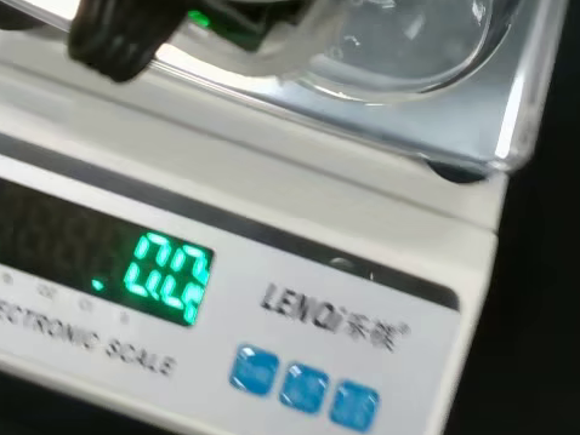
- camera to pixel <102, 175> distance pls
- 0.233 m
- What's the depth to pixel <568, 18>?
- 0.342 m
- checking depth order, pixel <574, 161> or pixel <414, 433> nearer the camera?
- pixel <414, 433>
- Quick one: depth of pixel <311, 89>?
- 0.235 m
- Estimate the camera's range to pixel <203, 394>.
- 0.230 m
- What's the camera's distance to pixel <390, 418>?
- 0.231 m
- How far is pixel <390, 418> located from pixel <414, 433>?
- 0.009 m
